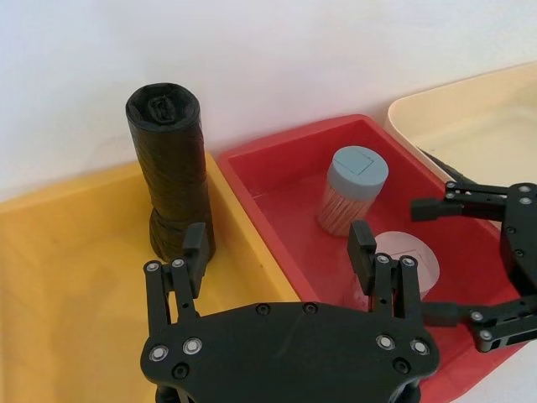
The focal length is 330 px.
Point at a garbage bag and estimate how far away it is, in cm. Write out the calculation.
Location: (169, 164)
Edge pixels: (143, 175), (205, 168)
Apparent size = √((205 − 143)² + (175 − 168)²) = 62 px
Actual size ≈ 3.9 cm
Distance from the camera = focal length × actual size / apparent size = 330 × 3.9 / 62 = 20.8 cm
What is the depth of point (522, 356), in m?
0.28
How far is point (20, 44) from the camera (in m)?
0.19
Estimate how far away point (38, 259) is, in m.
0.28
